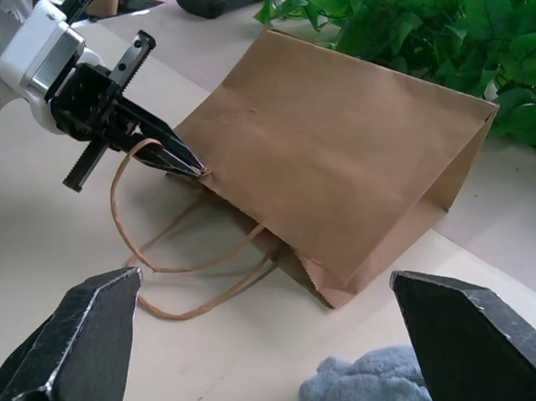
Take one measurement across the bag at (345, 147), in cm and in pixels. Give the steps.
True size ≈ 21.8 cm
Endpoints: (244, 56), (432, 226)
Size in pixels = √((432 − 244)² + (226 − 56)²) = 253 px
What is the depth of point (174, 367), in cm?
23.8
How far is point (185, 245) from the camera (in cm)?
30.7
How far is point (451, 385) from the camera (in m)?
0.078
